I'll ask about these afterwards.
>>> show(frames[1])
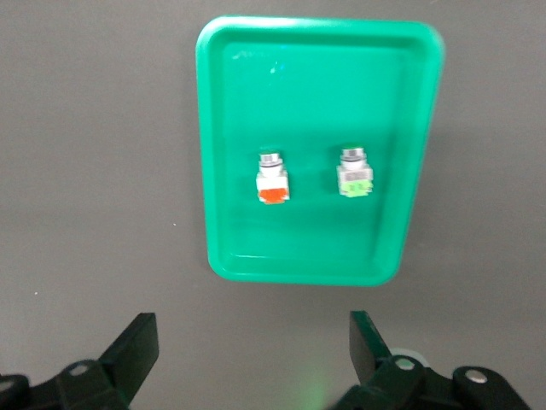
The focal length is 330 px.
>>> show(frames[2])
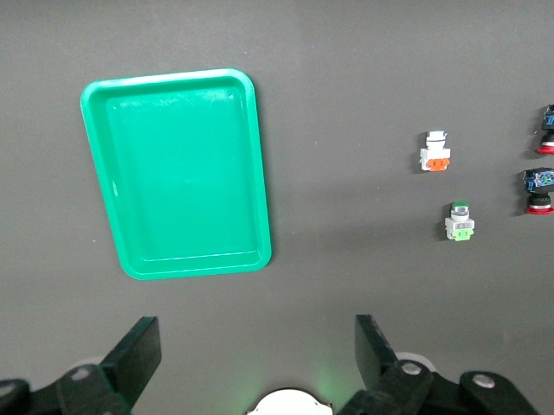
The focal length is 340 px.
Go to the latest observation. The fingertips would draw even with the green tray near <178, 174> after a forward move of 0.407 m.
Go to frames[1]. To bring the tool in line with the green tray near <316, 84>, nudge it right.
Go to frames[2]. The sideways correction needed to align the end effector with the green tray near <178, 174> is 0.161 m to the left.
